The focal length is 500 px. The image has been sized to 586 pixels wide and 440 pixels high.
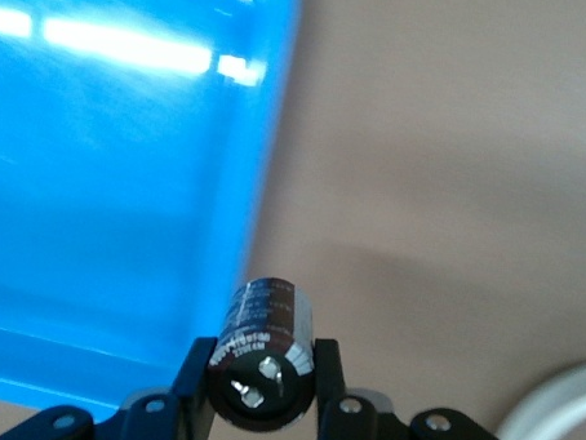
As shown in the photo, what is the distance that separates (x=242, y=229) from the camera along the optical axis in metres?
0.250

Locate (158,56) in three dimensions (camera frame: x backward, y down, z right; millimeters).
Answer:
(-258, -86, -71)

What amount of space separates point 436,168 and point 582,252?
93 mm

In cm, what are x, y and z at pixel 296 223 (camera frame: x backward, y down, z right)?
(-27.5, 0.2, 0.2)

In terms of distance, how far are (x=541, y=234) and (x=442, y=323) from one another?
2.87 inches

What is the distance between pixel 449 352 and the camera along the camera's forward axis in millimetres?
288

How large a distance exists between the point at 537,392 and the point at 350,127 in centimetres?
18.6

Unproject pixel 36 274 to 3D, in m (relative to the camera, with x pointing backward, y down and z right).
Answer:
(-0.288, 0.031, -0.147)

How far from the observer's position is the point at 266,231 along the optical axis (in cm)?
27.7

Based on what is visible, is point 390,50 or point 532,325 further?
point 532,325

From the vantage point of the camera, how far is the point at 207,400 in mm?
143

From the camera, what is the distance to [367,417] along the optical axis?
0.381 ft

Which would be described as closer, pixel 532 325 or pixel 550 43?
pixel 550 43

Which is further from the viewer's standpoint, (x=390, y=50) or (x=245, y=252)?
(x=245, y=252)

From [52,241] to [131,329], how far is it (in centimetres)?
6.7

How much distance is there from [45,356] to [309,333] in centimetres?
20.4

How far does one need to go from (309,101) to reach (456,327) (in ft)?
0.494

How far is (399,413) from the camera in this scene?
29.8 centimetres

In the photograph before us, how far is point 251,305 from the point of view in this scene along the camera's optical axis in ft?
0.519

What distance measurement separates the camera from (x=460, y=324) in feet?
0.931

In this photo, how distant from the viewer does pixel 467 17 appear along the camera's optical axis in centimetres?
24.7
